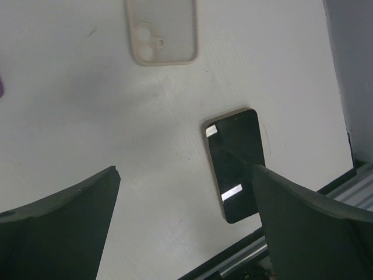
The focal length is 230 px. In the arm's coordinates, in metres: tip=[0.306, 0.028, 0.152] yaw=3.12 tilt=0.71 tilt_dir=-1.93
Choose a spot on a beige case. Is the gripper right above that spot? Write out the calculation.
Beige case: at (161, 32)
Going straight down, the gripper lands at: (155, 134)
Offset right in the picture: about 0.009 m
Offset up in the picture: about 0.116 m
Picture right, in the arm's axes = (cos(yaw), sin(yaw)) = (cos(3.12), sin(3.12)) = (-1.000, 0.022)
Picture up, in the arm's axes = (-sin(yaw), cos(yaw)) = (-0.022, -1.000)
Move = offset right * picture right + offset up * picture up = 0.009 * (-1.000, 0.022) + 0.116 * (-0.022, -1.000) = (-0.012, -0.116) m
Goal = tip + move = (0.306, 0.028) + (-0.012, -0.116) = (0.294, -0.088) m
Length of the move = sqrt((-0.012)^2 + (-0.116)^2) = 0.117 m
Lined up (within 0.02 m)? 0.117 >= 0.02, so no
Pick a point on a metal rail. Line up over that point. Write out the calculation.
Metal rail: at (349, 180)
Going straight down, the gripper lands at: (155, 134)
Offset right in the picture: about 0.344 m
Offset up in the picture: about -0.104 m
Picture right, in the arm's axes = (cos(yaw), sin(yaw)) = (cos(3.12), sin(3.12)) = (-1.000, 0.022)
Picture up, in the arm's axes = (-sin(yaw), cos(yaw)) = (-0.022, -1.000)
Move = offset right * picture right + offset up * picture up = 0.344 * (-1.000, 0.022) + (-0.104) * (-0.022, -1.000) = (-0.342, 0.112) m
Goal = tip + move = (0.306, 0.028) + (-0.342, 0.112) = (-0.036, 0.140) m
Length of the move = sqrt((-0.342)^2 + 0.112^2) = 0.360 m
Lined up already (within 0.02 m)? 0.360 >= 0.02, so no
